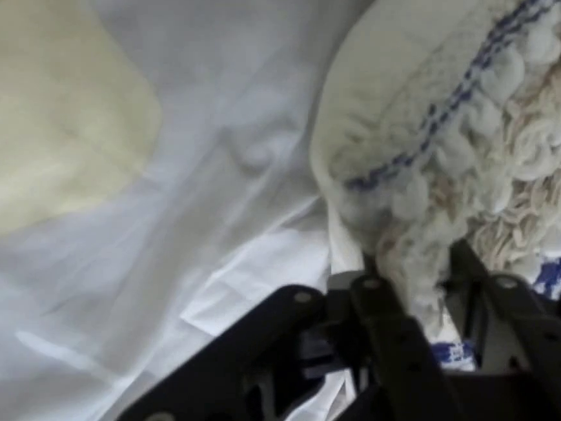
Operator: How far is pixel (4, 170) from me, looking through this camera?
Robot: Around 14.7 cm.
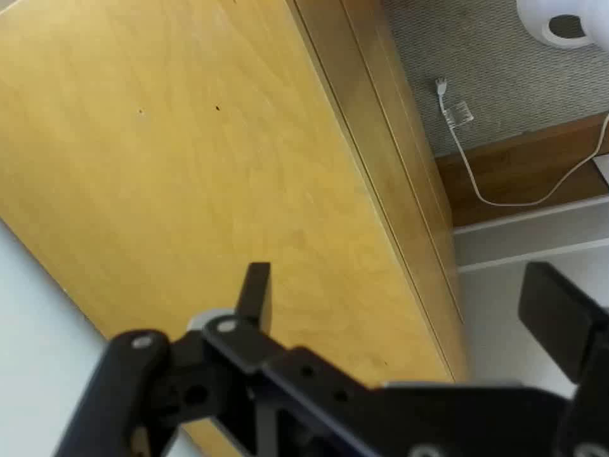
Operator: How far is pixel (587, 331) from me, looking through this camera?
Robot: Around 12.3 cm.
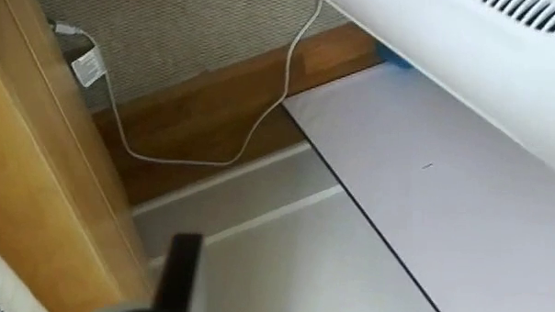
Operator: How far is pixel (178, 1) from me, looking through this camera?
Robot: Around 121.2 cm.
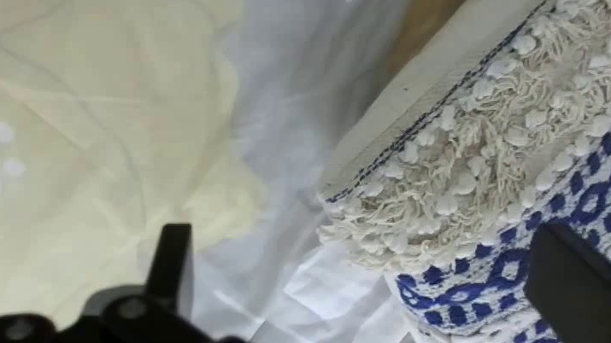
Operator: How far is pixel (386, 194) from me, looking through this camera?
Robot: Around 43.7 cm.
